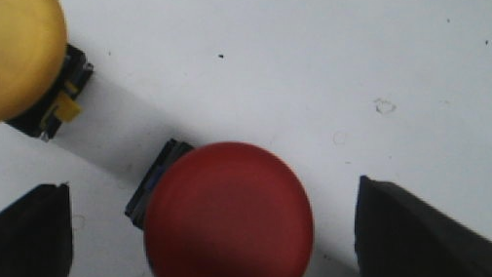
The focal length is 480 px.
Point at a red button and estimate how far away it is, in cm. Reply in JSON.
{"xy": [230, 227], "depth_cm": 10.5}
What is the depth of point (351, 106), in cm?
19.5
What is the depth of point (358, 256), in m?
0.12
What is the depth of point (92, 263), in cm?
17.0
